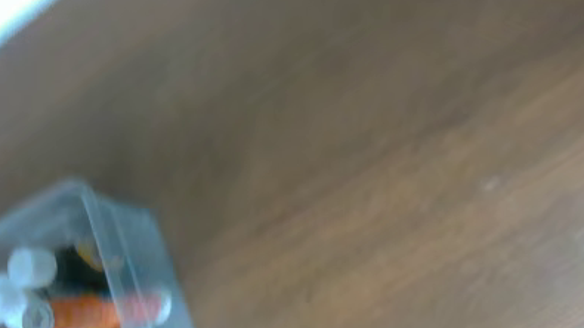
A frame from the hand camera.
[request] I want to know how far the spot at pixel (x=352, y=167) is from the camera. In m, please. Use a full sentence.
[reply] In camera coordinates, the spot at pixel (x=352, y=167) has a depth of 0.429 metres.
[request] Compute the norm of the vector from the spot at pixel (x=215, y=104) to the spot at pixel (x=170, y=303). In m, please. Use a full sentence.
[reply] A straight line from the spot at pixel (x=215, y=104) to the spot at pixel (x=170, y=303) would be 0.199 metres long.
[request] What distance is the spot at pixel (x=368, y=170) from the camera at? In m, please. Use a full sentence.
[reply] The distance between the lens and the spot at pixel (x=368, y=170) is 0.422 metres.
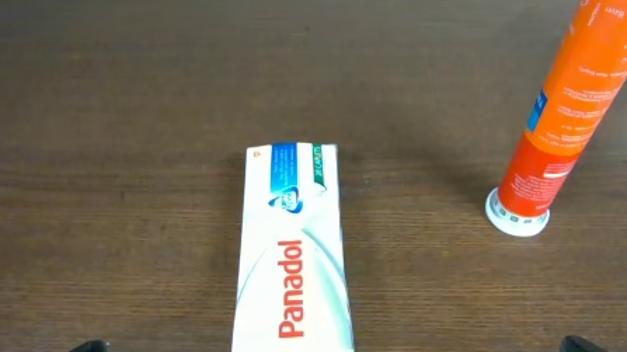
[request] I want to know how far the spot at pixel (x=278, y=70) is from the camera. In m, please. Use a full sentence.
[reply] In camera coordinates, the spot at pixel (x=278, y=70) has a depth of 0.356 metres.
[request] Compute the norm of the vector from the spot at pixel (x=248, y=286) to the spot at pixel (x=404, y=341). In m, please. Use a full sentence.
[reply] A straight line from the spot at pixel (x=248, y=286) to the spot at pixel (x=404, y=341) would be 0.078 metres long.
[request] What distance is the spot at pixel (x=347, y=103) from the camera at? In m, please. Use a full sentence.
[reply] The distance between the lens and the spot at pixel (x=347, y=103) is 0.327 metres.
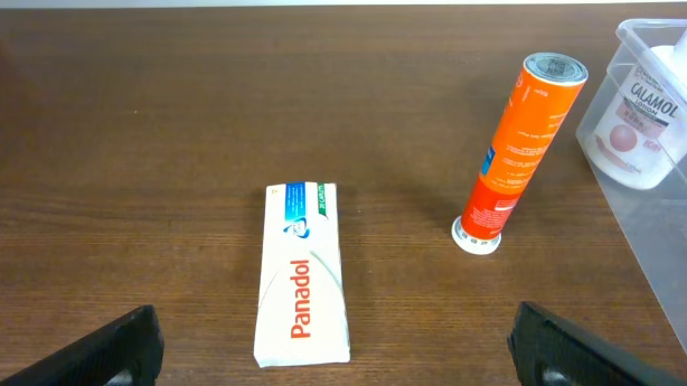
[request] I want to know how far the spot at pixel (x=350, y=29) is from the camera. In m, please. Use a full sentence.
[reply] In camera coordinates, the spot at pixel (x=350, y=29) has a depth of 0.503 metres.
[request] Compute the norm of the vector from the spot at pixel (x=319, y=75) to the spot at pixel (x=103, y=251). In m, please. Use a full sentence.
[reply] A straight line from the spot at pixel (x=319, y=75) to the spot at pixel (x=103, y=251) would be 0.282 metres long.
[request] What distance is the spot at pixel (x=212, y=71) from the camera at? In m, please. Use a full sentence.
[reply] The distance between the lens and the spot at pixel (x=212, y=71) is 0.432 metres.
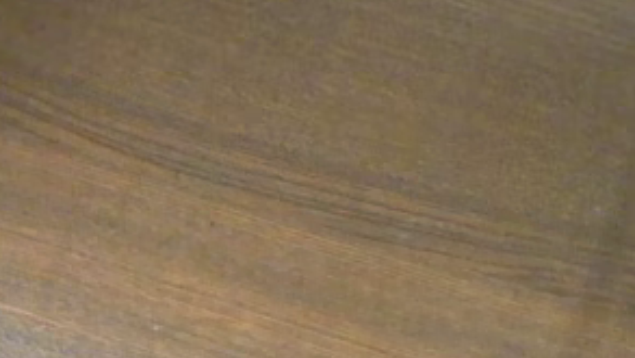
[request] I want to know how far the spot at pixel (x=213, y=165) is from the camera. In m, please. Use a full sentence.
[reply] In camera coordinates, the spot at pixel (x=213, y=165) has a depth of 0.442 metres.
[request] Compute the norm of the vector from the spot at pixel (x=70, y=27) to the spot at pixel (x=480, y=61). In m, please. Use a full sentence.
[reply] A straight line from the spot at pixel (x=70, y=27) to the spot at pixel (x=480, y=61) would be 0.271 metres long.
[request] What distance is the spot at pixel (x=94, y=137) from the camera at? In m, please. Use a full sentence.
[reply] The distance between the lens and the spot at pixel (x=94, y=137) is 0.448 metres.
